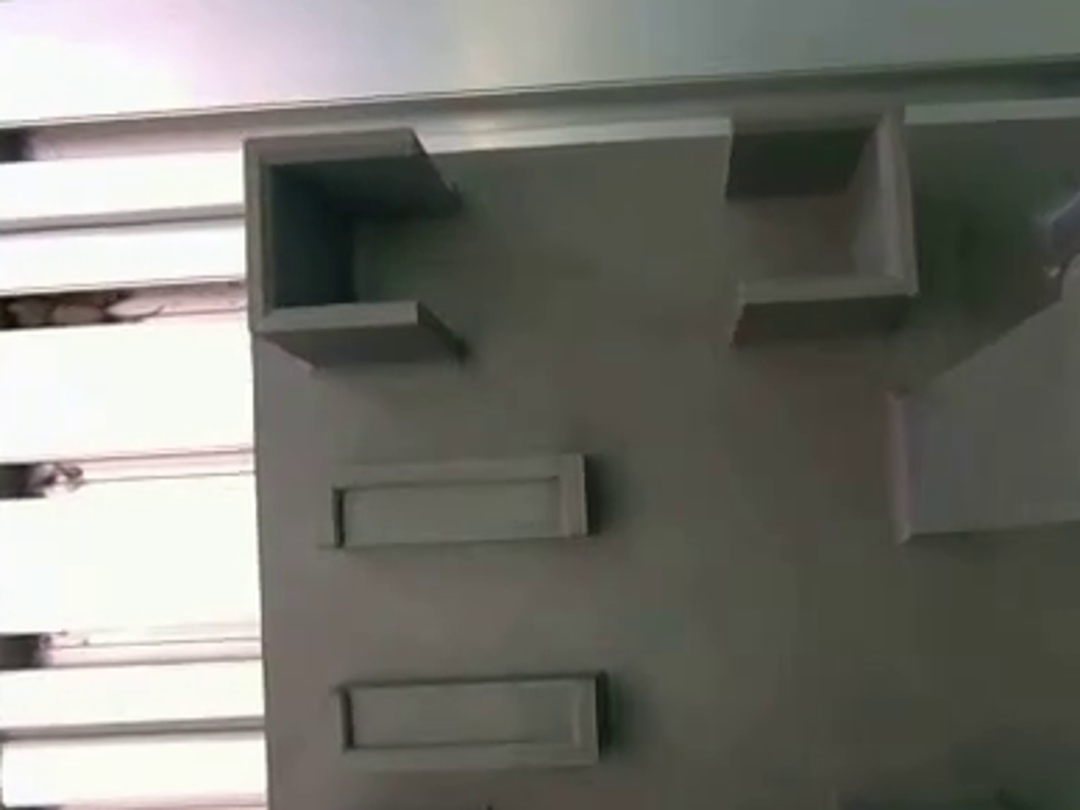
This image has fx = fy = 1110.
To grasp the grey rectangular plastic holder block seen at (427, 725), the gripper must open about two centimetres.
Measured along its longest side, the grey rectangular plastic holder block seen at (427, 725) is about five centimetres.
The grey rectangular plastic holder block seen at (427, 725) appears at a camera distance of twenty-three centimetres.
